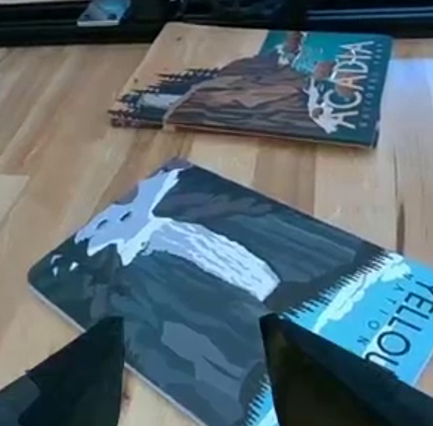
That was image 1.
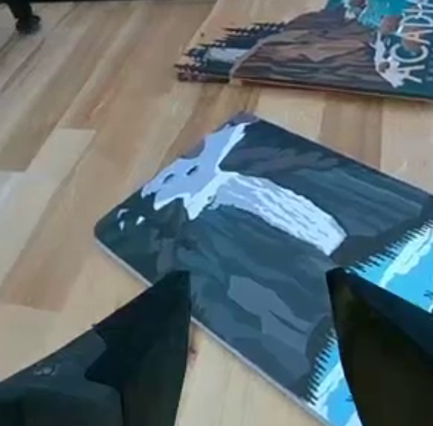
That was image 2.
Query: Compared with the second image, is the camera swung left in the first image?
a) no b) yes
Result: a)
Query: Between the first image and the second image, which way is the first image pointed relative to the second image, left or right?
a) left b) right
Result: b)
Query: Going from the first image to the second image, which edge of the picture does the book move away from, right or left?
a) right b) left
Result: b)
